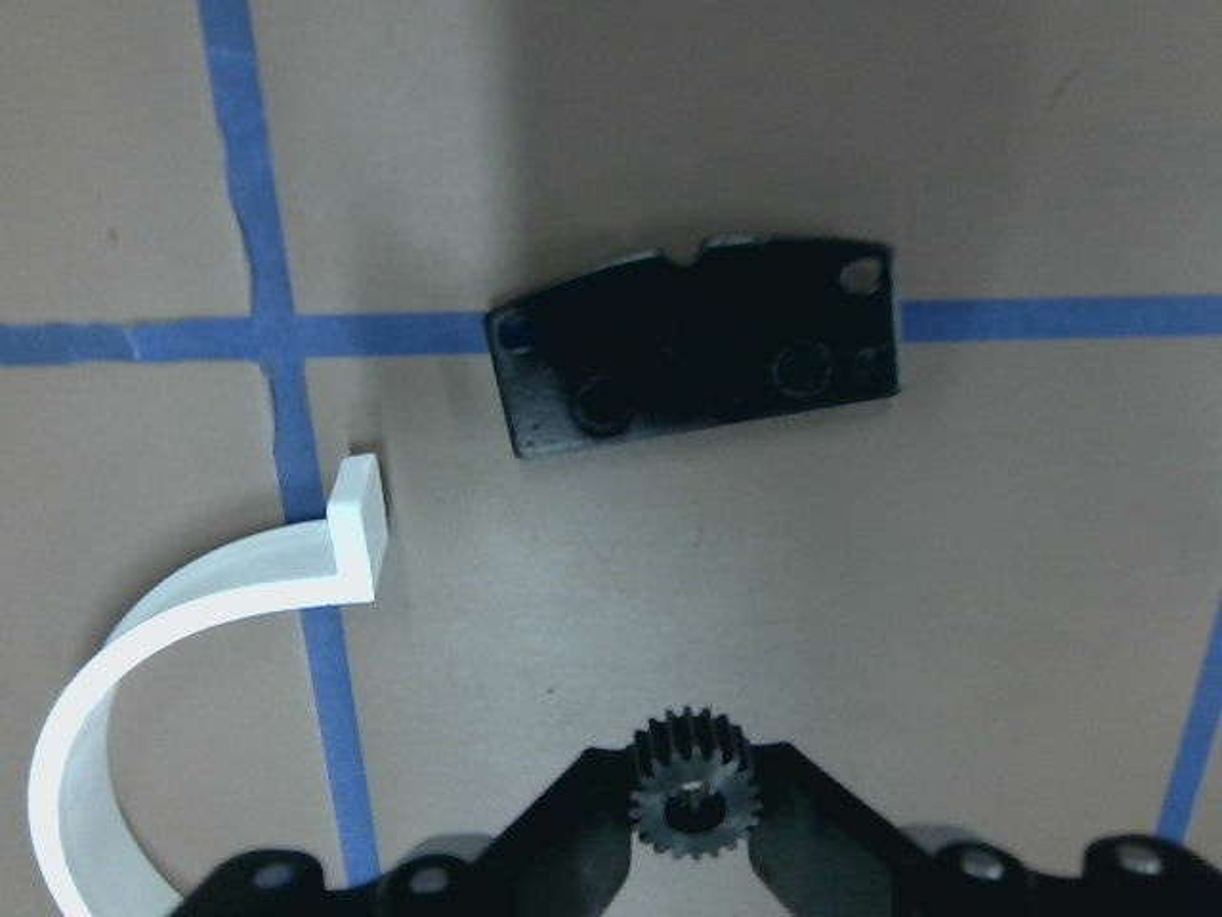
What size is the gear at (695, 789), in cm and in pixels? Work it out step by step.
Real size ≈ 2.2 cm
Edge pixels: (695, 715), (695, 856)
Apparent size = 856 − 715 = 141 px
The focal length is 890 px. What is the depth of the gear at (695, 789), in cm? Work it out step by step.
Distance = focal length × real size / apparent size = 890 × 2.2 / 141 = 13.9 cm
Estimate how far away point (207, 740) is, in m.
0.235
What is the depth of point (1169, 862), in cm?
9.8
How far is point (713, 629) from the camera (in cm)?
23.2
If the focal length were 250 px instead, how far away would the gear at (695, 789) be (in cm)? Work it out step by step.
Distance = focal length × real size / apparent size = 250 × 2.2 / 141 = 3.9 cm
